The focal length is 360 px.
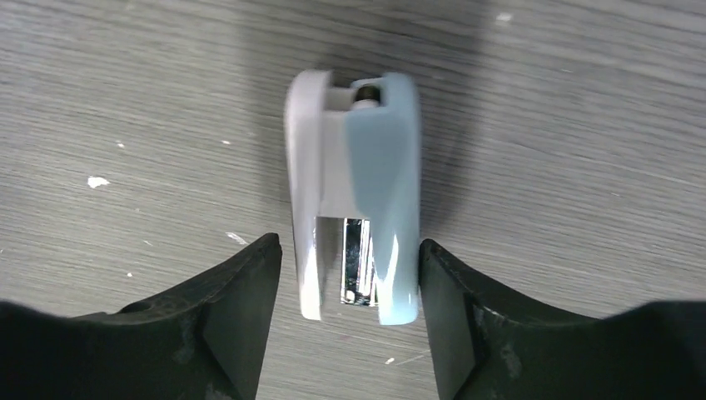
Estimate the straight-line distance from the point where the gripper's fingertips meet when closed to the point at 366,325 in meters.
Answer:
0.077

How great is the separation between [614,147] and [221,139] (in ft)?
0.469

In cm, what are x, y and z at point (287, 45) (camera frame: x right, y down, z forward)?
(-2.1, -5.0, 11.4)

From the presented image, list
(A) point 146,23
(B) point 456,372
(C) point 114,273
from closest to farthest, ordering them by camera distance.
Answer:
(B) point 456,372 < (A) point 146,23 < (C) point 114,273

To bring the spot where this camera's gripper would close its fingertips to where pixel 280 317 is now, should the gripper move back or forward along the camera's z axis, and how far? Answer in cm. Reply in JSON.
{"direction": "forward", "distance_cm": 5.8}

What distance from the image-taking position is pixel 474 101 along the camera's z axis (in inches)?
4.70

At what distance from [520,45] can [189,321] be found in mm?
114

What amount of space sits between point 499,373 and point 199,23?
12.5 cm

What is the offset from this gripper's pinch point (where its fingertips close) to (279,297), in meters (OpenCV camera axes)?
(-0.038, 0.035, 0.045)

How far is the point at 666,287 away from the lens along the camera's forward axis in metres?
0.163

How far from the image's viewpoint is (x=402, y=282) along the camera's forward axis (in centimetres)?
12.1

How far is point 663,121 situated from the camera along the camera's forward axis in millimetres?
117

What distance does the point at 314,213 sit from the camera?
0.358 ft

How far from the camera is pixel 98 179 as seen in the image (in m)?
0.156

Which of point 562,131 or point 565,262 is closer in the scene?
point 562,131

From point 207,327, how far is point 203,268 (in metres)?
0.123

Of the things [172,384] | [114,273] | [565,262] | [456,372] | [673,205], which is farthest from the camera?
[114,273]

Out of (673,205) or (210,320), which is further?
(673,205)

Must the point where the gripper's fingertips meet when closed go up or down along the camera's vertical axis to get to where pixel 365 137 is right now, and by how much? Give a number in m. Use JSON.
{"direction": "up", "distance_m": 0.034}

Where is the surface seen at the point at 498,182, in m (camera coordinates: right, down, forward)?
(0.055, -0.007, 0.137)

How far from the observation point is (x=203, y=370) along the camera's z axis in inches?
2.85

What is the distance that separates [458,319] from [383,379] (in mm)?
177

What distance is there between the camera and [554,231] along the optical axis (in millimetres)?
149

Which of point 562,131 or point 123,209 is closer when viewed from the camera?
point 562,131

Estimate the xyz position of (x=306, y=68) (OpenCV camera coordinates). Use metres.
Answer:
(-0.016, -0.044, 0.118)

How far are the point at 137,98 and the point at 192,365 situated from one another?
10.6 cm

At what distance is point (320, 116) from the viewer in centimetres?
9.8
